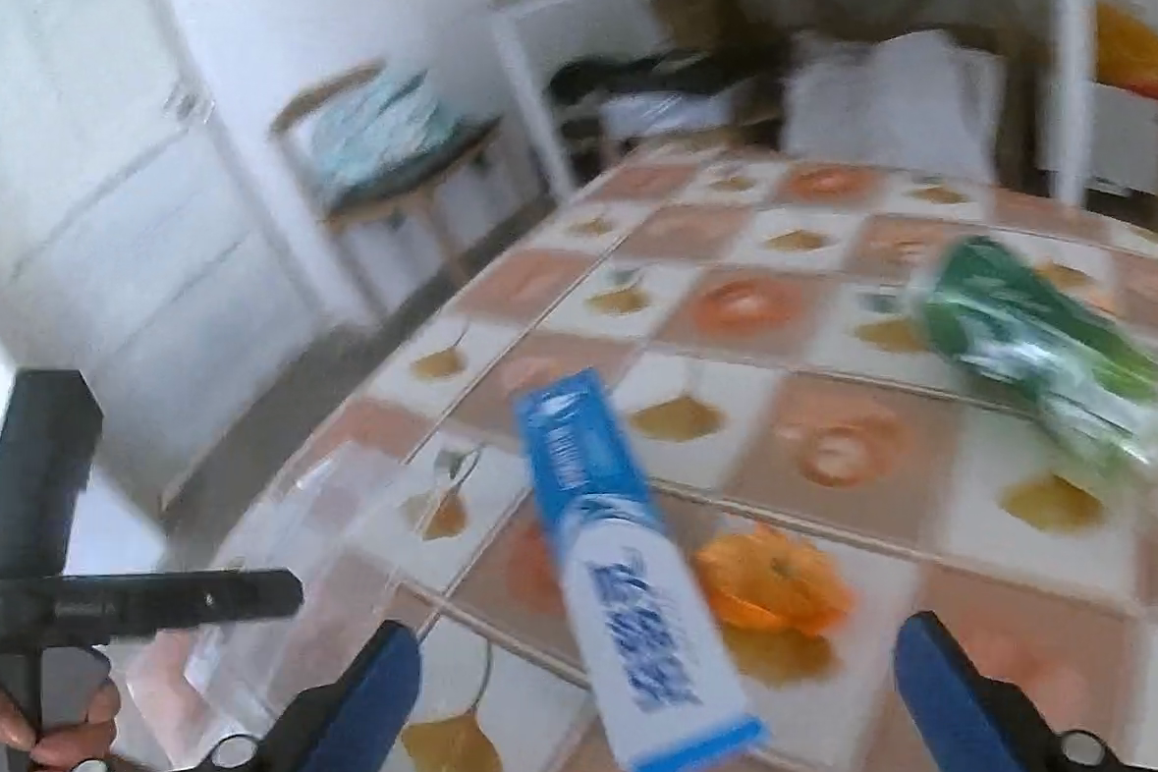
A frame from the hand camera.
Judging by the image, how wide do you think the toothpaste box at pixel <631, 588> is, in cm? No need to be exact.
Probably around 5 cm.

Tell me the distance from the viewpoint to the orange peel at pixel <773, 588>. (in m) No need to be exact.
Roughly 0.22 m.

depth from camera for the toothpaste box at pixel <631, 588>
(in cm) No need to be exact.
The depth is 21 cm.

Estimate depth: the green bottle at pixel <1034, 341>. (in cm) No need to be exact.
22 cm.

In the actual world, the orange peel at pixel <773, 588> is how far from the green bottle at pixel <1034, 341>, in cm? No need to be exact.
Around 15 cm.

